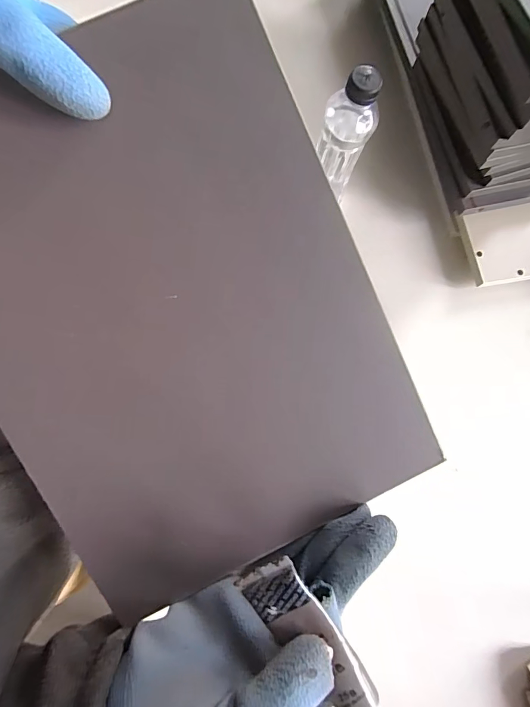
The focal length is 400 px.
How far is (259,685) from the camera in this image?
0.166 meters

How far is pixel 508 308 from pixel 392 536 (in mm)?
595

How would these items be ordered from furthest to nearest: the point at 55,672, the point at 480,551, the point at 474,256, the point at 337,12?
1. the point at 337,12
2. the point at 474,256
3. the point at 480,551
4. the point at 55,672

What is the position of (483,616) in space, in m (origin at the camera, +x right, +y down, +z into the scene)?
(0.306, 0.369, 0.553)

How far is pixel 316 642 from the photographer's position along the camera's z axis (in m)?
0.170

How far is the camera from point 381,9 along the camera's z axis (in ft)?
2.563

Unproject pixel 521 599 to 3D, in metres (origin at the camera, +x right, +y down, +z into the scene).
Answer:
(0.365, 0.350, 0.561)

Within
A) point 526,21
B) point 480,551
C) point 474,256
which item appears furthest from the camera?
point 474,256

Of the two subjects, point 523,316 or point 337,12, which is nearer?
point 523,316

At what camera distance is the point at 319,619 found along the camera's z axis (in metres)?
0.177

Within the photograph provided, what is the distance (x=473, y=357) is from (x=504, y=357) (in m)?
0.055

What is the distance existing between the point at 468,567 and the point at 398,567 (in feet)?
0.319

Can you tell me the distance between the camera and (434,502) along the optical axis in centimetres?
59.8

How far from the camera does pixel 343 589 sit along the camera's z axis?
20.6 centimetres

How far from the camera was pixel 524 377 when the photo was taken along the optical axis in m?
0.643

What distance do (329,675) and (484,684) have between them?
551 millimetres

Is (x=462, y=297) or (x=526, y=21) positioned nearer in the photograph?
(x=526, y=21)

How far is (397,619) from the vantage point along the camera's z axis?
560 millimetres

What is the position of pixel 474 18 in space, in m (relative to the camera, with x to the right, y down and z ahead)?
(0.290, -0.460, 0.550)

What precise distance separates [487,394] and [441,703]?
16.88 inches

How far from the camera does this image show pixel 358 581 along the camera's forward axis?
0.206m

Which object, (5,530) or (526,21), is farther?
(526,21)

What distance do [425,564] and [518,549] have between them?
5.47 inches
